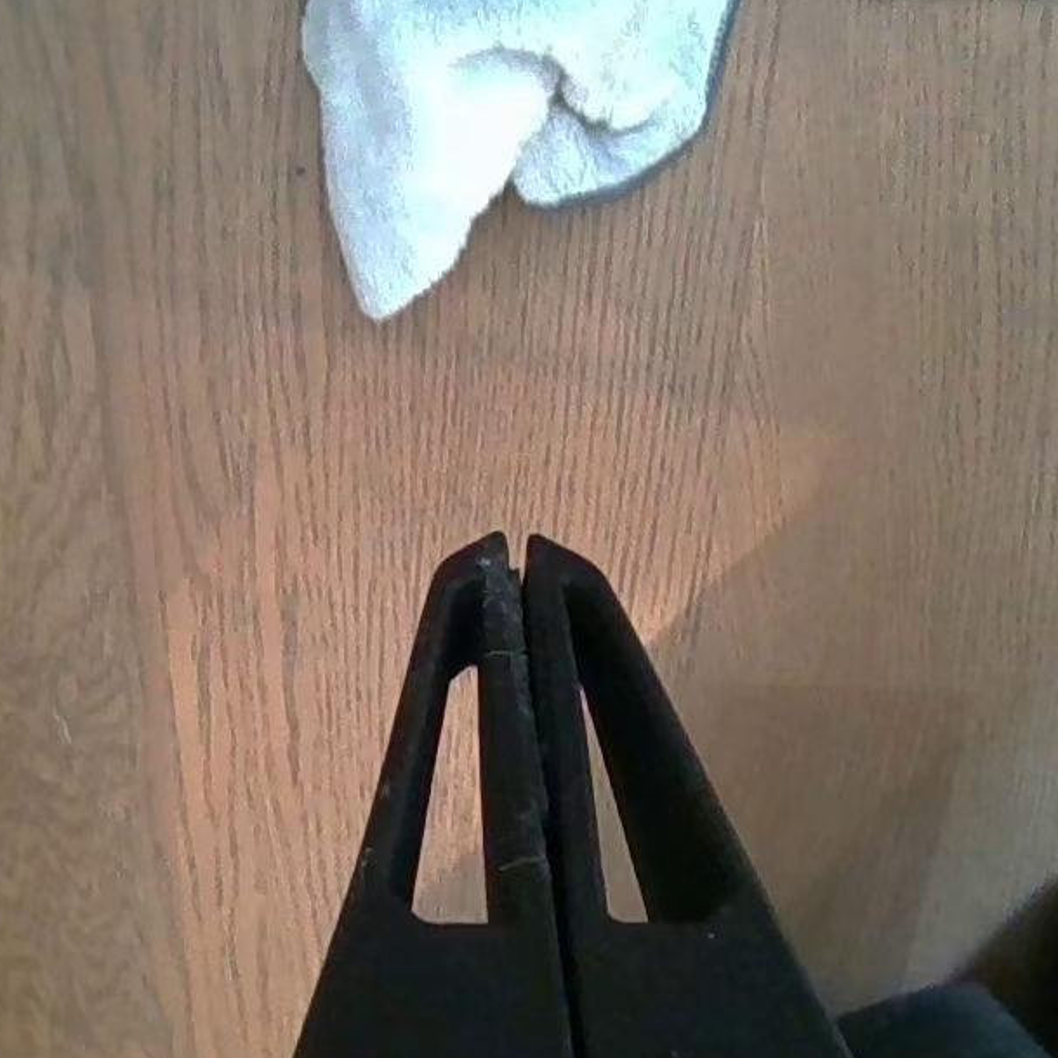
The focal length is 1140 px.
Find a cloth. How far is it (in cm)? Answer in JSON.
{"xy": [506, 124], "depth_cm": 36.6}
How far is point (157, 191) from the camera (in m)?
0.430
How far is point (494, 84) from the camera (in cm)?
35.4
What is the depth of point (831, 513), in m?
0.481
